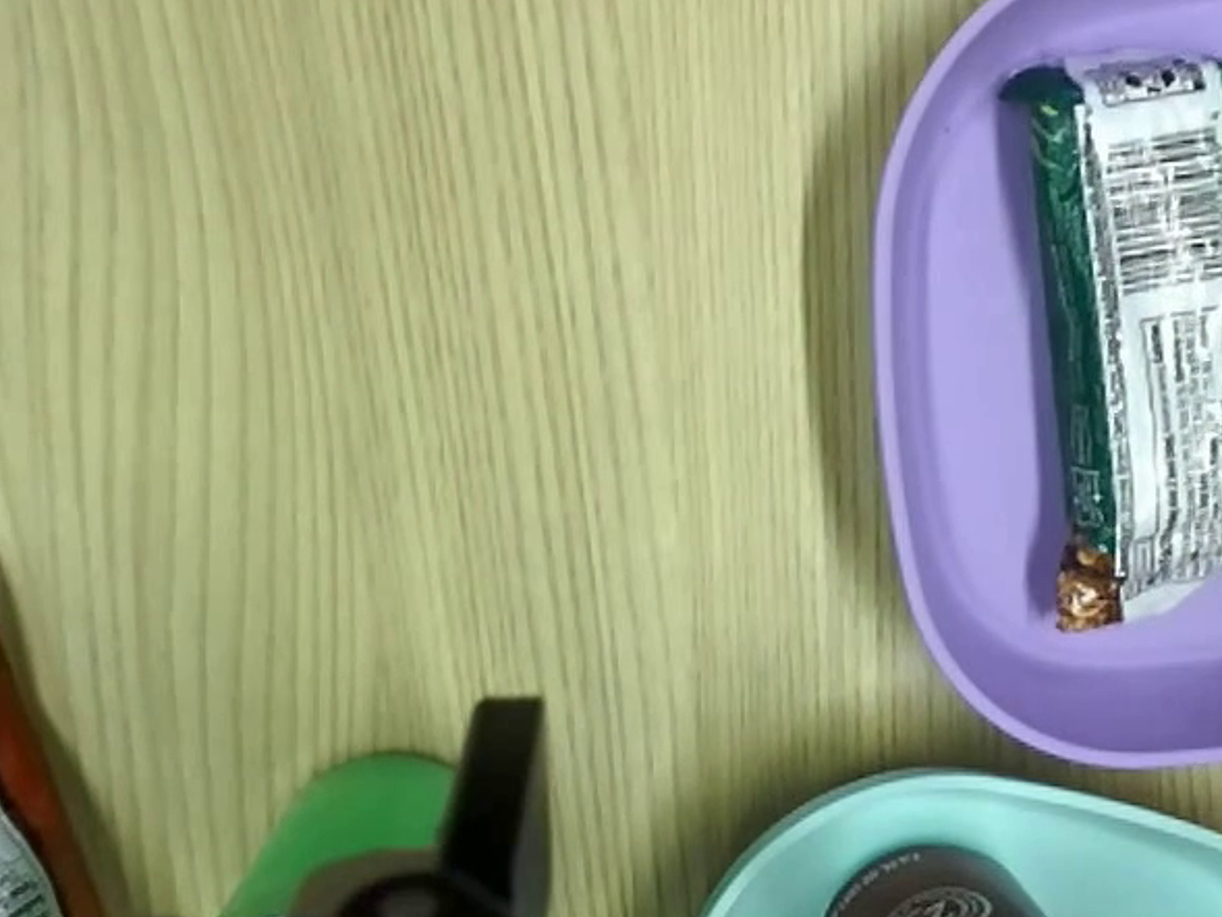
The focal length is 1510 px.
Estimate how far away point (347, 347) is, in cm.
33.6
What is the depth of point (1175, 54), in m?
0.341
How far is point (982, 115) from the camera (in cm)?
33.9
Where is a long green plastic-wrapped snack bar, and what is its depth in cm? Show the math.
Position in the image: (1131, 121)
Endpoints: (1118, 62), (1175, 602)
Size in the image = sqrt((1175 - 1118)**2 + (602 - 62)**2) = 543 px
Real size ~ 12.4 cm
Distance from the camera = focal length * real size / size in the image = 1510 * 12.4 / 543 = 34.5 cm
